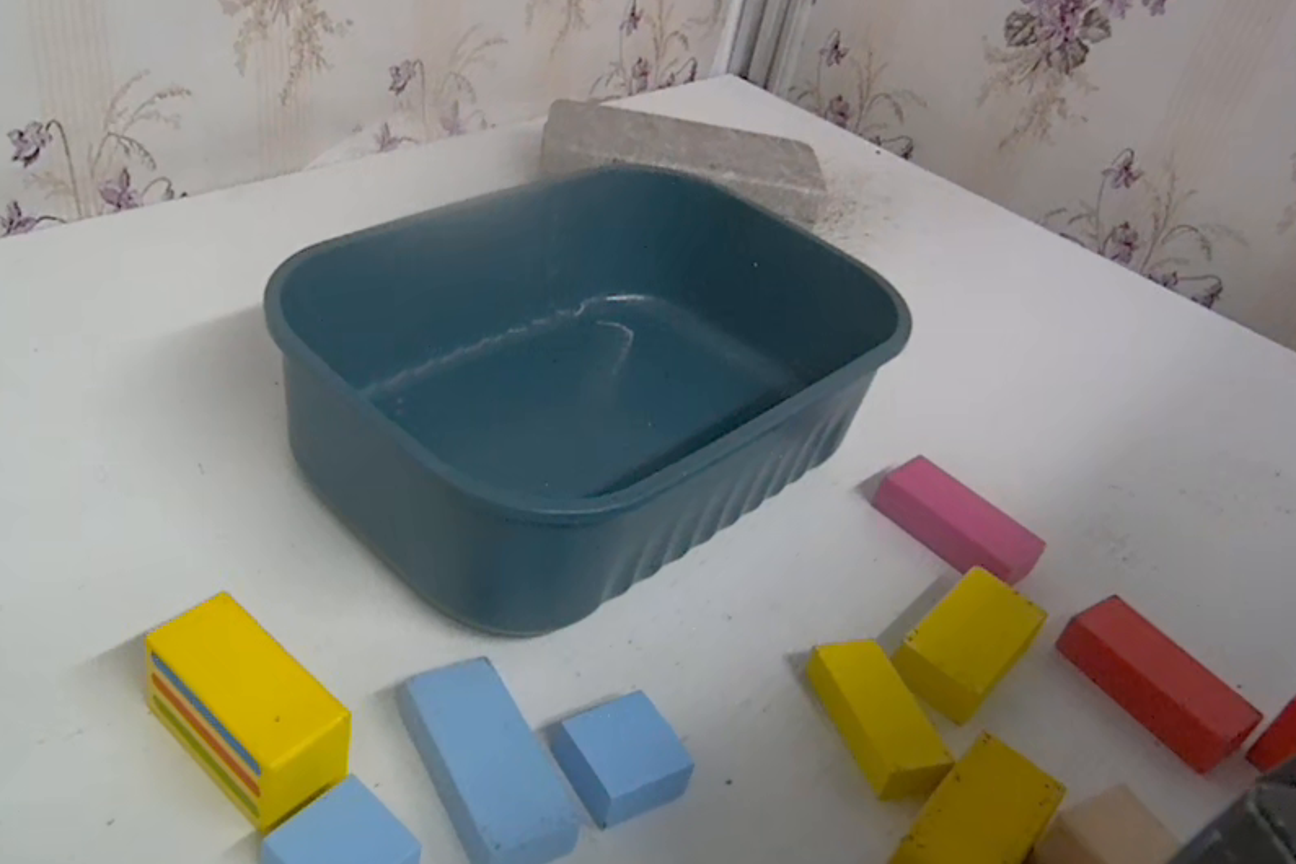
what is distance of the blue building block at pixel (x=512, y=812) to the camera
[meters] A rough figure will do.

around 0.30 meters

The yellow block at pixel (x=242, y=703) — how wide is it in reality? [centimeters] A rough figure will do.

around 4 centimeters

